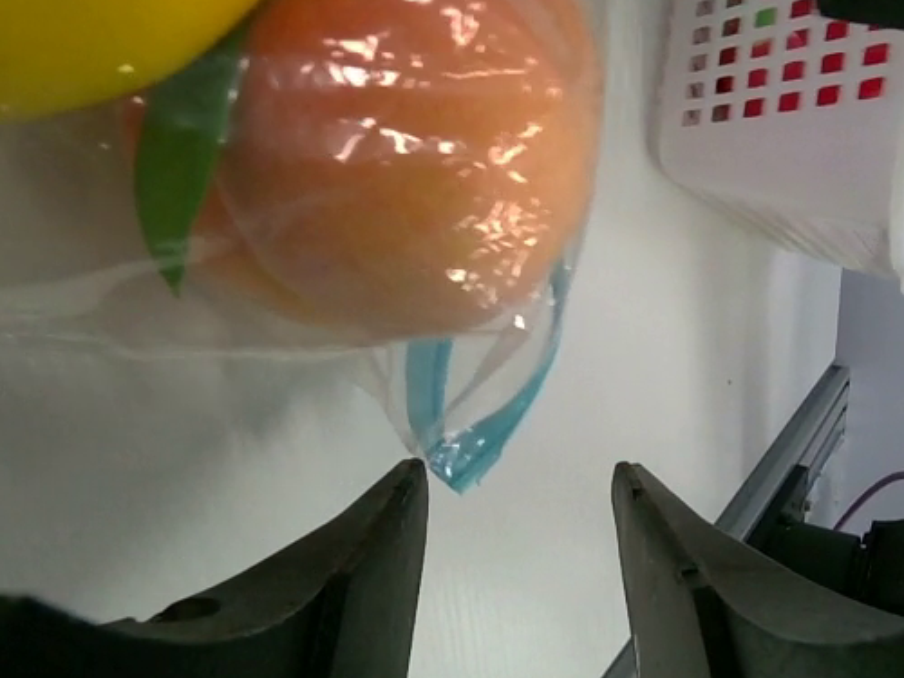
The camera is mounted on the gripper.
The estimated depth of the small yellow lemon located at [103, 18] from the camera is 0.067 m.
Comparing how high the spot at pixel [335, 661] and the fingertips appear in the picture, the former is lower.
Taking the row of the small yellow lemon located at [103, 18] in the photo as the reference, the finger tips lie below it.
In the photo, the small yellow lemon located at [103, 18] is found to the left of the gripper.
